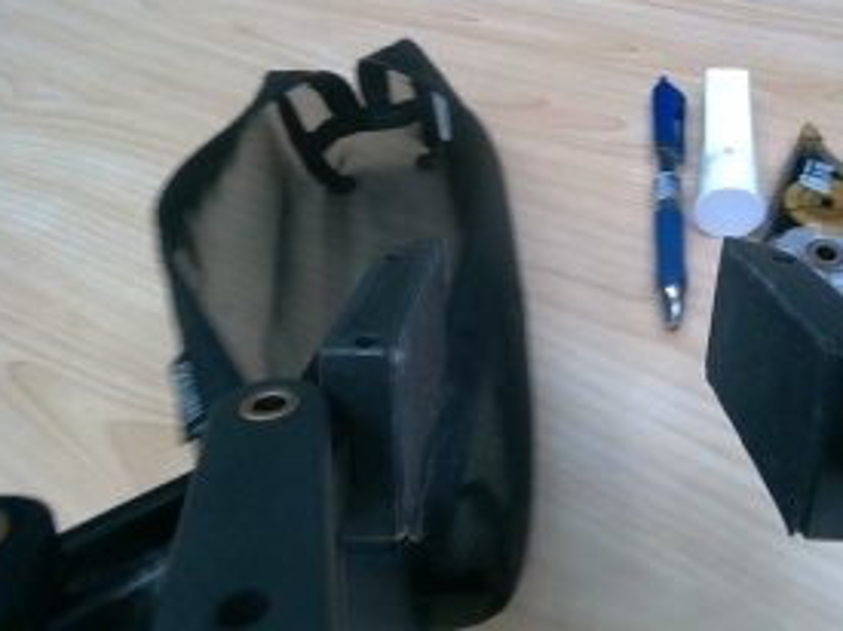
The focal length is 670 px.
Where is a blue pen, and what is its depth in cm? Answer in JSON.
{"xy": [666, 197], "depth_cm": 26.6}
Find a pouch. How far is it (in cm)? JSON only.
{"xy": [338, 264], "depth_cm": 26.5}
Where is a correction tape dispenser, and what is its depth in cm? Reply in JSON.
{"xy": [832, 222], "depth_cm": 24.5}
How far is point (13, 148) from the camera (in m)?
0.348
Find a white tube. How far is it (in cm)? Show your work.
Location: (731, 151)
Endpoints: (700, 153), (755, 153)
Apparent span = 755 - 700 = 55 px
Real span: about 2.1 cm
Depth = focal length * real span / apparent span = 670 * 2.1 / 55 = 25.6 cm
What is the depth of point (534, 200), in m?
0.287
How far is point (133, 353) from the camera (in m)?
0.252
